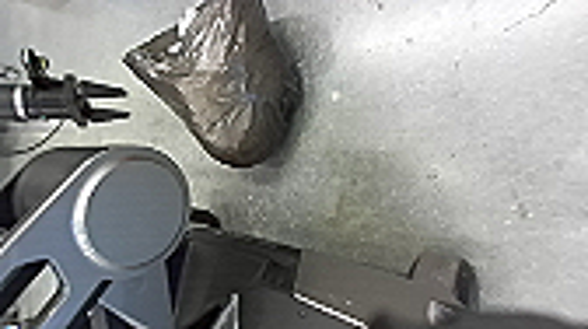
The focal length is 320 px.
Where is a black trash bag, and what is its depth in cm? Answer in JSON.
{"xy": [215, 64], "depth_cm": 54.2}
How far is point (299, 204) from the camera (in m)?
0.668
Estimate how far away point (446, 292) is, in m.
0.362
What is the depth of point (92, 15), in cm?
131.4
